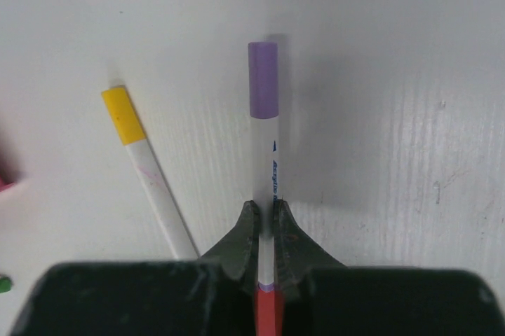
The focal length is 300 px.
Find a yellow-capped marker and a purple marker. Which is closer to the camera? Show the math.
Yellow-capped marker: pixel (116, 99), depth ≈ 16.1 cm
Purple marker: pixel (261, 49), depth ≈ 11.7 cm
Comparison: 11.7 < 16.1
Closer to the camera: purple marker
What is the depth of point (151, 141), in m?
0.171
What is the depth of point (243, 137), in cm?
15.6
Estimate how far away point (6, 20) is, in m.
0.170
